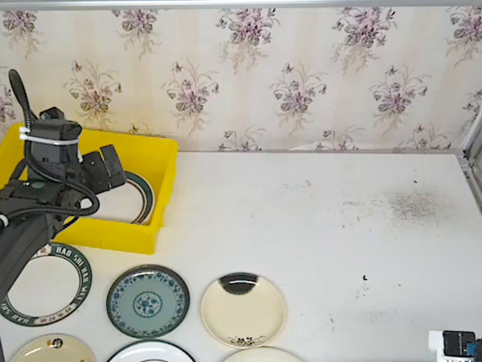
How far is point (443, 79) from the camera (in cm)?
116.1
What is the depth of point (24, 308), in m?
0.96
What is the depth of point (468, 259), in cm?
106.6
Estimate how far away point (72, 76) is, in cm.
115.9
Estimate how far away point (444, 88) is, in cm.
117.9
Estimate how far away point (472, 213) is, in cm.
115.1
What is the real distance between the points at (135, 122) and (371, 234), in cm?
56.9
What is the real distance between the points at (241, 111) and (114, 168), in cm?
45.7
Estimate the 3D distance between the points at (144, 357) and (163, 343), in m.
0.04
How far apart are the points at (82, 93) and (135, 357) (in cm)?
58.9
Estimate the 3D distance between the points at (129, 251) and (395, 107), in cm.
67.5
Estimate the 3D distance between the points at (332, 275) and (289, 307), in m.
0.11
